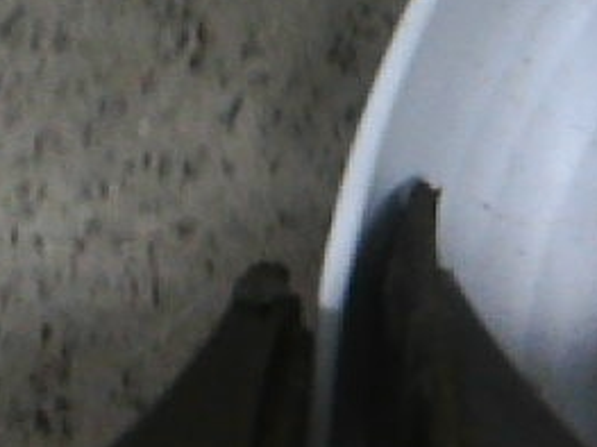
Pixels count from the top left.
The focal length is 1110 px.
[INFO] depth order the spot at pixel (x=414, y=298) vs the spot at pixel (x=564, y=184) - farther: The spot at pixel (x=564, y=184)
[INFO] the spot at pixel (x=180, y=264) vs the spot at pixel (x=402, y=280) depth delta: 3 cm
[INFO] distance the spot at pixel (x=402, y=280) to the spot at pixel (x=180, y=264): 4 cm
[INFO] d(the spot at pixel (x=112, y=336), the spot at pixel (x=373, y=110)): 5 cm
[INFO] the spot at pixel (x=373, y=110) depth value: 12 cm
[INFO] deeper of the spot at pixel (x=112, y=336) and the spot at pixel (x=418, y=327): The spot at pixel (x=112, y=336)
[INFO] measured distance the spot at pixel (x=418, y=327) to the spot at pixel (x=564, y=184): 5 cm
